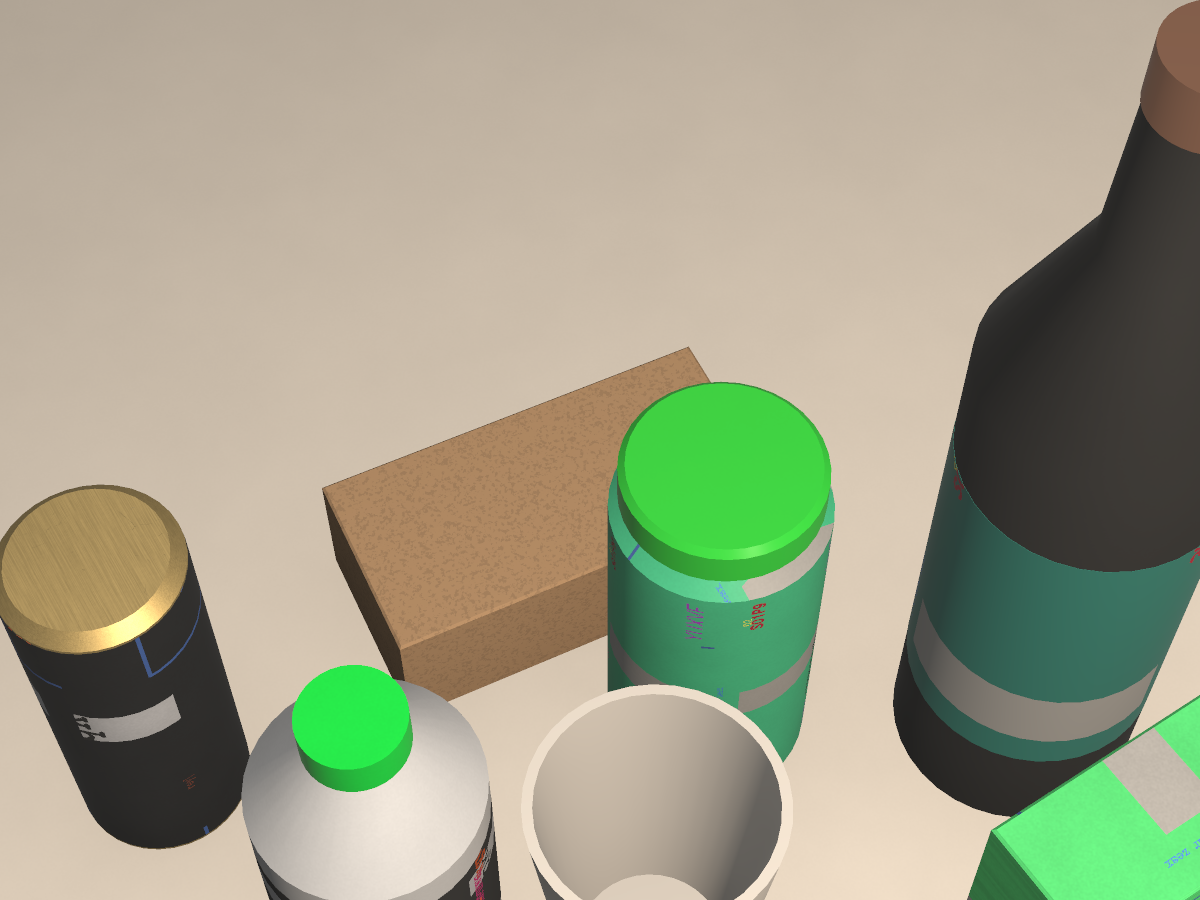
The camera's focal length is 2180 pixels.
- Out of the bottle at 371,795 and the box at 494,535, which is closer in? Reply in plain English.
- Of the bottle at 371,795 and the box at 494,535, the one in front from the camera's view is the bottle.
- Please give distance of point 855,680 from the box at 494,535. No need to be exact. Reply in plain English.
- The real-world distance between point 855,680 and the box at 494,535 is approximately 13 centimeters.
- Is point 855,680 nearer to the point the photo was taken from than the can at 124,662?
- Nope.
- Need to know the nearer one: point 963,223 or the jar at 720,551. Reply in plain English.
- Between point 963,223 and the jar at 720,551, the lens is nearest to the jar at 720,551.
